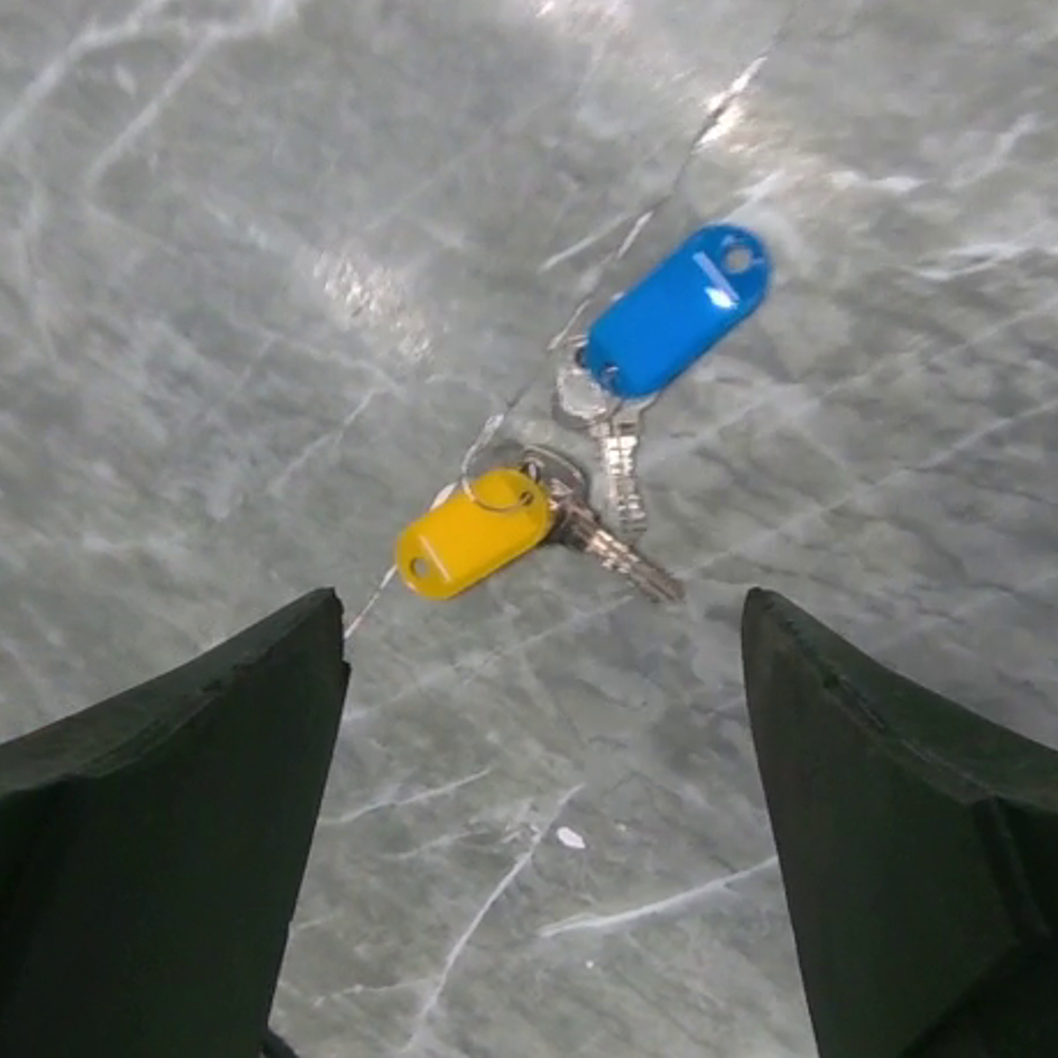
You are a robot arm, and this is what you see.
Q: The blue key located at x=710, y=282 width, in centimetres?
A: 2.2 centimeters
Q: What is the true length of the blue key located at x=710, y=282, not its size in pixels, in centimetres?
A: 4.8 centimeters
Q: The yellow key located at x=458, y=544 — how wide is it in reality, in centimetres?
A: 2.3 centimeters
